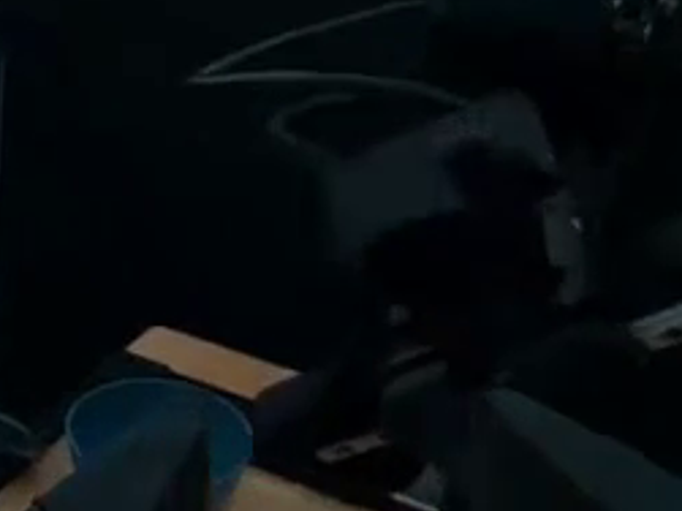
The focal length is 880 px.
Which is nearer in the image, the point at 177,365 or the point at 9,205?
the point at 177,365

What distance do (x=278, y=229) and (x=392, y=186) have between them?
123.7 centimetres

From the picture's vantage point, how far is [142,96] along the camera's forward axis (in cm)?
151.5

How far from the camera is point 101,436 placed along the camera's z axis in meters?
0.716

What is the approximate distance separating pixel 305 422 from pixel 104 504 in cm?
26.0

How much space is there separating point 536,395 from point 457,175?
2.87 inches

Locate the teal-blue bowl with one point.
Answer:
[153,436]

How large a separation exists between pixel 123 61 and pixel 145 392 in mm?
906

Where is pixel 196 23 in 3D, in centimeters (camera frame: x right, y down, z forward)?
(-24.0, -38.3, 144.5)

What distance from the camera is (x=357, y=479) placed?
0.340 meters

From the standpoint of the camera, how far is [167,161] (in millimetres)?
1540

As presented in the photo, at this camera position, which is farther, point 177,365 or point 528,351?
point 177,365

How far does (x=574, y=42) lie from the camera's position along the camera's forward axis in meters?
0.295

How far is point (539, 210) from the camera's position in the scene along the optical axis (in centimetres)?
27.4

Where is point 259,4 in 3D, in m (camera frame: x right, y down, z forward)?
(-0.133, -0.400, 1.407)

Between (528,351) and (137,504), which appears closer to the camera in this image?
(137,504)

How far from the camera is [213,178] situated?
4.984 ft

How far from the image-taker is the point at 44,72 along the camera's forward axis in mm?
1557
